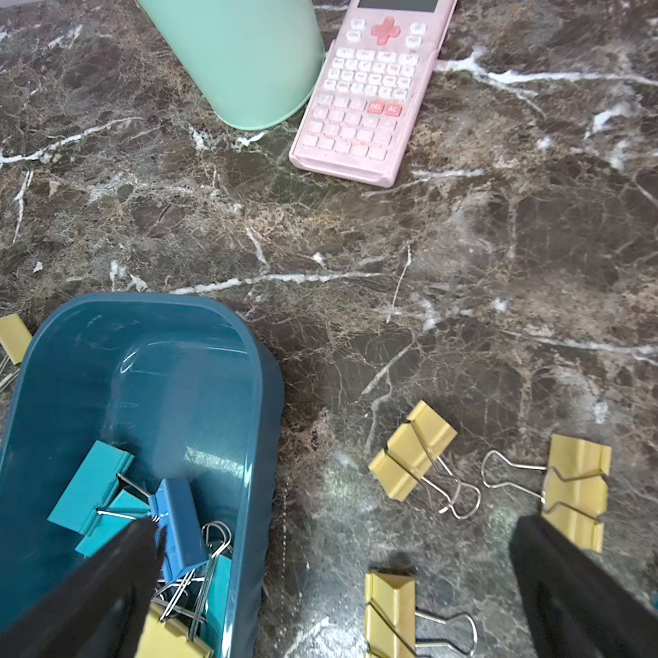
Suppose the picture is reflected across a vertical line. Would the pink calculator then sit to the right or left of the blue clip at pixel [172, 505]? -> Left
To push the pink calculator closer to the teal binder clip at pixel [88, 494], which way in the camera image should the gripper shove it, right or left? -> Left
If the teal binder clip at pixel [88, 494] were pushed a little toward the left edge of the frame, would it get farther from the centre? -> Yes
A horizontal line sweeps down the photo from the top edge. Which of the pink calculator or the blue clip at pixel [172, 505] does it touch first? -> The pink calculator
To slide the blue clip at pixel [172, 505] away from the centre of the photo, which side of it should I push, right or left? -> Right
